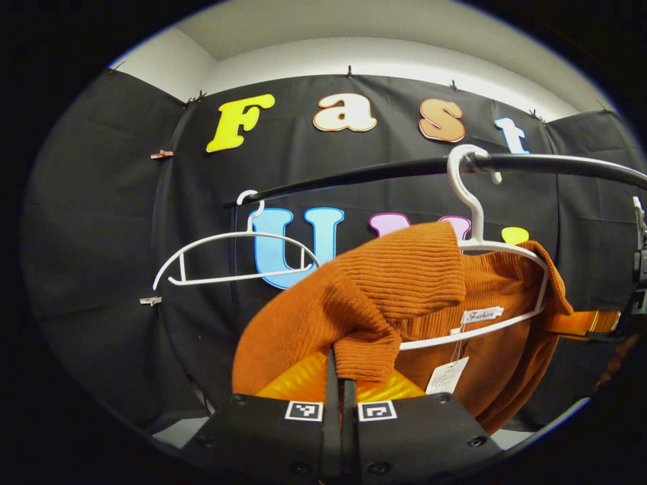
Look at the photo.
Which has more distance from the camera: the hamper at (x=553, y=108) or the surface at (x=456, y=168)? not in view
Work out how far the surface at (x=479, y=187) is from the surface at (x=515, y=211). 19.9 cm
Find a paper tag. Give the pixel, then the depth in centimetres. (x=446, y=375), 15.7 cm
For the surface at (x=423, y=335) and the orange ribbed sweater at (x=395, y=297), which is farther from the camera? the surface at (x=423, y=335)
